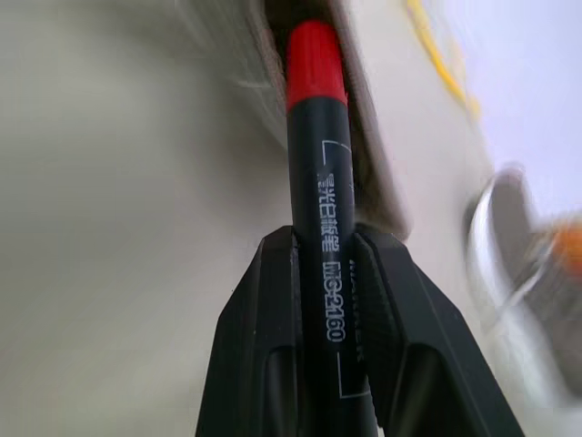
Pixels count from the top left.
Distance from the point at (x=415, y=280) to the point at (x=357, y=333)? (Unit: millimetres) 18 mm
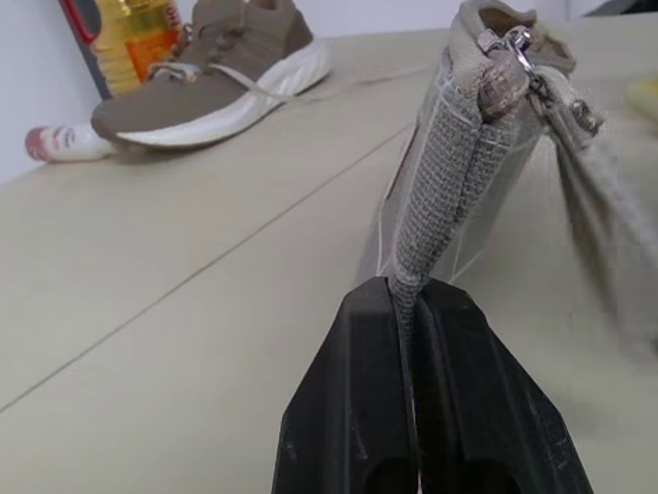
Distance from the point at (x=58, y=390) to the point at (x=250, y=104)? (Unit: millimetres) 324 mm
